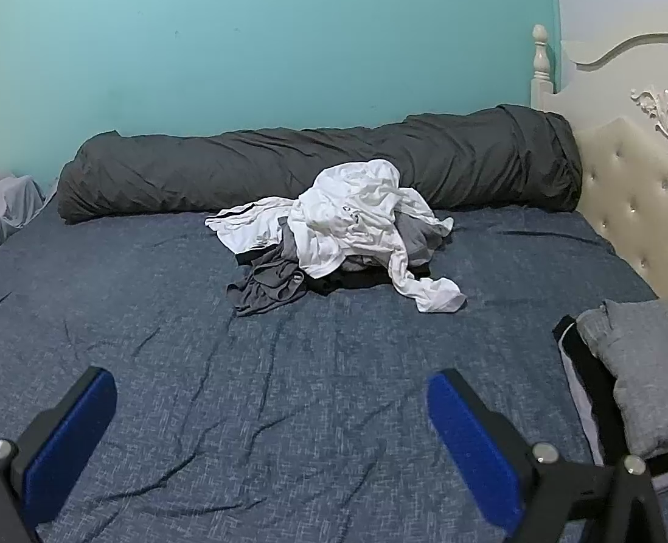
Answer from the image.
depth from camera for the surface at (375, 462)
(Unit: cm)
Roughly 40 cm.
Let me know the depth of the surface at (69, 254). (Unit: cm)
Roughly 77 cm.
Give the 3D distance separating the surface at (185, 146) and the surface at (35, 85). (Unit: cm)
Roughly 74 cm.
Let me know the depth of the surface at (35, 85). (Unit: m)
Roughly 0.92 m.
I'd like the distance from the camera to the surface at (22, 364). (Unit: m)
Roughly 0.47 m.
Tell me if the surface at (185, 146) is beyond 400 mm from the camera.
Yes.
